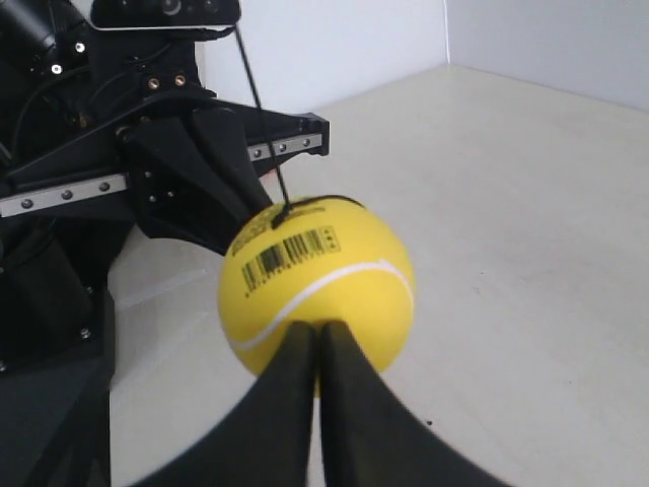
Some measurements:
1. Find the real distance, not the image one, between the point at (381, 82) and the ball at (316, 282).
81.7 cm
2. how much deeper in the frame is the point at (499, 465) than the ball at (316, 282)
17.1 cm
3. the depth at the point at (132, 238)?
60.5 cm
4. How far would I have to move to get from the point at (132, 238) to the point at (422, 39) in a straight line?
58.9 cm
